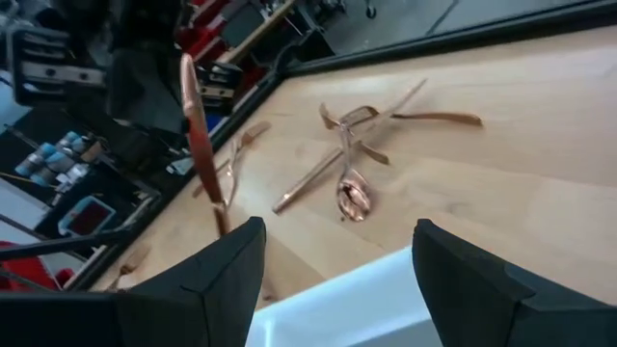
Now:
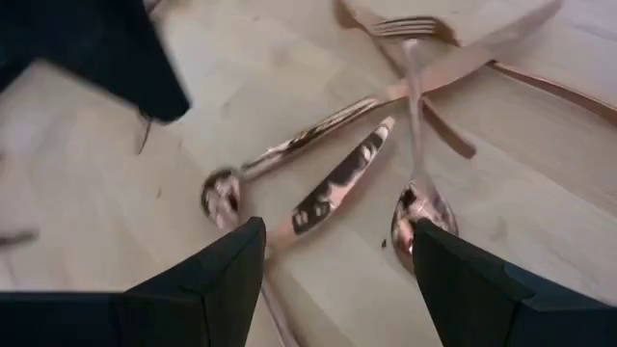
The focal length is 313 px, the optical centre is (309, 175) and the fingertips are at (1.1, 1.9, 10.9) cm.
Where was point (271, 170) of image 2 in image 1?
[287, 204]
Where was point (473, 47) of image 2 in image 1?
[385, 113]
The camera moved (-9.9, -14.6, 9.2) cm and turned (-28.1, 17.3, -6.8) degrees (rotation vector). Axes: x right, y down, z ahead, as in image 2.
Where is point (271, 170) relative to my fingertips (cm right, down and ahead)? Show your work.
Match in image 1: (287, 204)
Lens distortion: small
Corrected for the turn = (287, 204) rotated by (28.1, -17.3, 6.8) degrees = (185, 28)
Disparity in y = 28 − 170 = -142 px
Pixels from centre = 28 − 175 = -147 px
Depth = (focal length × move down − pixels from centre × move ahead) / disparity = (313 × (-14.6) − (-147) × 9.2) / (-142) = (-4569.8 − (-1352.4)) / (-142) = -3217.4 / (-142) = 22.7 cm
Right of the camera = (x − centre x) × depth / focal length = (271 − 309) × 22.7 / 313 = -2.8 cm
Down from the camera = (y − centre y) × depth / focal length = (170 − 175) × 22.7 / 313 = -0.4 cm
From the fingertips = (right, down, depth) − fingertips = (-2.8, -0.4, 22.7) − (1.1, 1.9, 10.9) = (-3.9, -2.3, 11.8) cm
Between the fingers? no
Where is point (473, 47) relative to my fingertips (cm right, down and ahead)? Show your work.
Match in image 1: (385, 113)
Lens distortion: small
Corrected for the turn = (385, 113) rotated by (28.1, -17.3, 6.8) degrees = (313, -69)
Disparity in x = 313 − 473 = -160 px
Pixels from centre = 313 − 309 = 4 px
Depth = (focal length × move right − pixels from centre × move ahead) / disparity = (313 × (-9.9) − 4 × 9.2) / (-160) = (-3098.7 − 36.8) / (-160) = -3135.5 / (-160) = 19.6 cm
Right of the camera ≈ 10.4 cm
Down from the camera ≈ -8.1 cm
From the fingertips = (right, down, depth) − fingertips = (10.4, -8.1, 19.6) − (1.1, 1.9, 10.9) = (9.3, -10.0, 8.7) cm
Between the fingers? no
